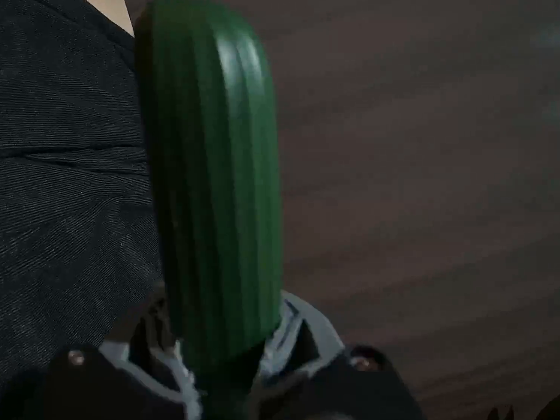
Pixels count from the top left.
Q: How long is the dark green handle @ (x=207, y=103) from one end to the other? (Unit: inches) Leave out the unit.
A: 3.3
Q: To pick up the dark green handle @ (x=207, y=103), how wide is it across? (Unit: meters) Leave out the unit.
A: 0.028
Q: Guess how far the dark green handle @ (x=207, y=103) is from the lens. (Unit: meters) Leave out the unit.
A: 0.071
